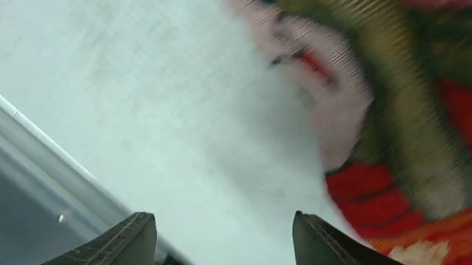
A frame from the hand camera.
<question>At what distance from the camera does the pillowcase at pixel (464, 227) appear, in cm? No need to be exact.</question>
<answer>17 cm</answer>
<question>Side offset from my fingertips to the pillowcase at pixel (464, 227), in cm? No need to be exact.</question>
<answer>Right 11 cm</answer>
